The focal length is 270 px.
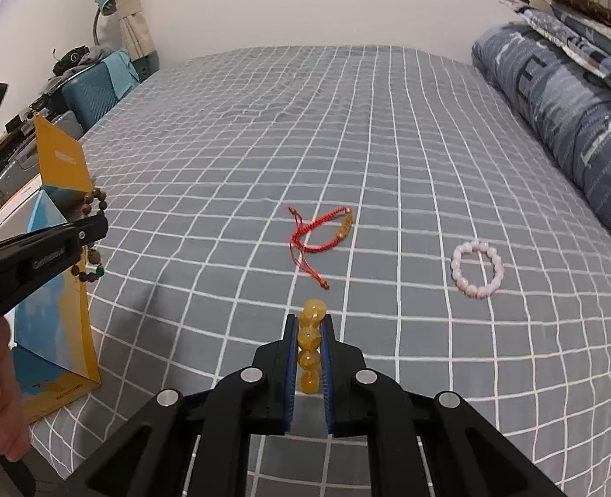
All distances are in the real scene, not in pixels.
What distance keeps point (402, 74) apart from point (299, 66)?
0.34m

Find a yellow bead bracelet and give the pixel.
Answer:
(310, 340)

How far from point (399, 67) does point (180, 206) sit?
0.80 m

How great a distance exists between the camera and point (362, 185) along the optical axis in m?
0.35

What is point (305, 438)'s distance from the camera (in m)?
0.17

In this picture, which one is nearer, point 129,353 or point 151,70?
point 129,353

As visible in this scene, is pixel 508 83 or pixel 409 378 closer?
pixel 409 378

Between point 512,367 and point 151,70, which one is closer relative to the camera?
point 512,367

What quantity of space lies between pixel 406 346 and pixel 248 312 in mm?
143

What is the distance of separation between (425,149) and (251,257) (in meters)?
0.36

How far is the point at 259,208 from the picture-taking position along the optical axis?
1.088 feet

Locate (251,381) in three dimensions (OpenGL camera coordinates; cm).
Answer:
(-1.5, -3.7, -6.8)

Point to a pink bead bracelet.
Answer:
(477, 269)

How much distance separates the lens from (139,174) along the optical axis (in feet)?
1.40

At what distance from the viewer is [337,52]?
0.80 metres

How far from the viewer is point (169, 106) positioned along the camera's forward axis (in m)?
0.68

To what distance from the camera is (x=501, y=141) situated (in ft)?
1.50

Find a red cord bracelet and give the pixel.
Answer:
[321,235]

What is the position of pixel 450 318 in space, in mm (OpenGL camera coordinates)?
(134, -64, -217)

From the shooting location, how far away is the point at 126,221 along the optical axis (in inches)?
13.20
